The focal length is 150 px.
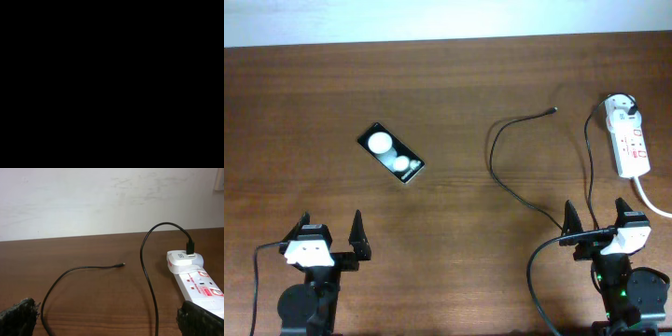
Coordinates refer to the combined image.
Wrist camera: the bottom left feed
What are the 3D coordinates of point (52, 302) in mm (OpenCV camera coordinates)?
(-134, 113, 334)

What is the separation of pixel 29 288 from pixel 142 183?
49.1cm

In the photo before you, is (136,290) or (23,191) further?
(23,191)

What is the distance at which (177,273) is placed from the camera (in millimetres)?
343

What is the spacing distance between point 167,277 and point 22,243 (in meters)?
0.594

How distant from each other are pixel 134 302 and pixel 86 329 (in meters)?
0.110

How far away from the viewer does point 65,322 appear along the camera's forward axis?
11.32 inches

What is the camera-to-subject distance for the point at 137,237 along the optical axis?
0.593 m

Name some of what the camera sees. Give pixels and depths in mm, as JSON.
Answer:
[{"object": "charger", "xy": [92, 267], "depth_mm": 436}]

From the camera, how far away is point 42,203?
0.588m

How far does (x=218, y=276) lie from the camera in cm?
36.1

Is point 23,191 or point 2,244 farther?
point 2,244

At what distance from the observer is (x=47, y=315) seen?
0.305 m

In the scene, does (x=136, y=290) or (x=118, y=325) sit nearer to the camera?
(x=118, y=325)

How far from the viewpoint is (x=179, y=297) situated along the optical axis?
1.049 feet

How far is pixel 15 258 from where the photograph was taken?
0.530 metres

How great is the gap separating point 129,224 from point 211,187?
316 millimetres

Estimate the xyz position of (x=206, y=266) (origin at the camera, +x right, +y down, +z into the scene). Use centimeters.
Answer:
(24.5, 3.8, 39.7)
